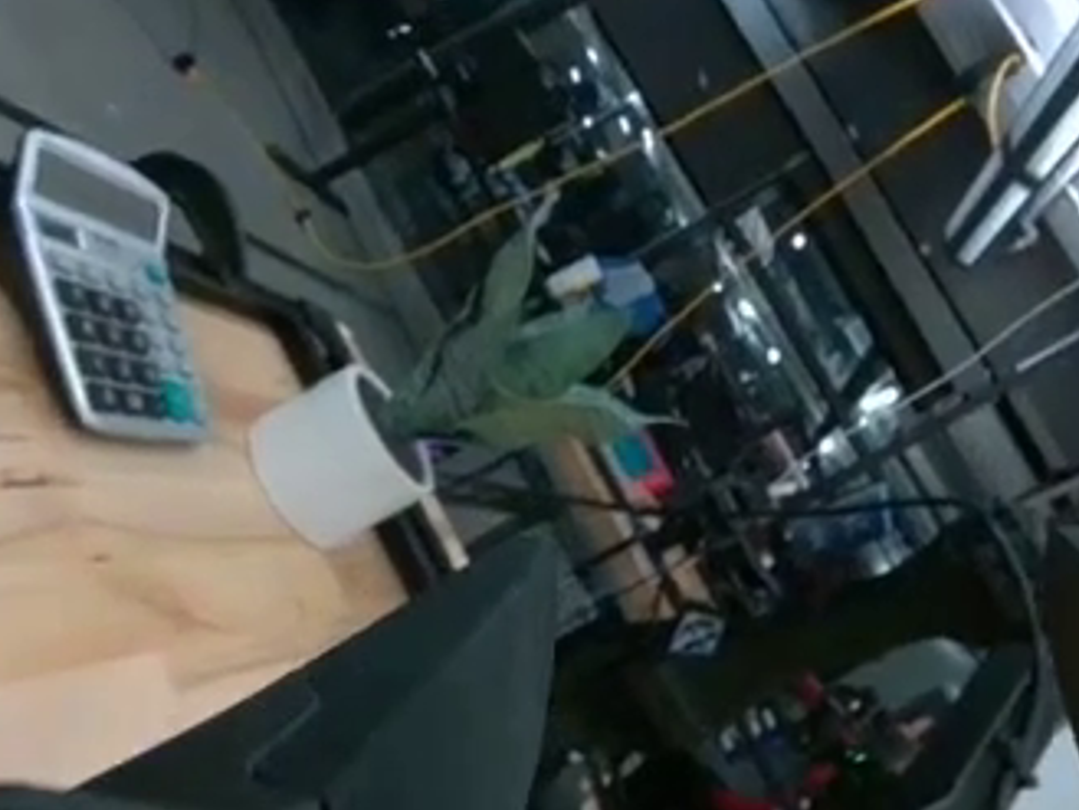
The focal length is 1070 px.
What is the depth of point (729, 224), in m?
4.700
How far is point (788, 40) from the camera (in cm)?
473.6
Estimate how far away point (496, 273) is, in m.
0.669
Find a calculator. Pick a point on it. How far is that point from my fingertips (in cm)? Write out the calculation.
Where the fingertips would meet: at (794, 580), depth ≈ 11.0 cm
Calculator: at (90, 208), depth ≈ 53.9 cm
Ahead = object depth - fingertip depth = 53.9 - 11.0 = 42.9 cm
Right of the fingertips ≈ -32.0 cm
Down from the fingertips ≈ -11.5 cm
Distance = √(ahead² + right² + down²) = √(42.9² + (-32.0)² + (-11.5)²) = 54.7 cm
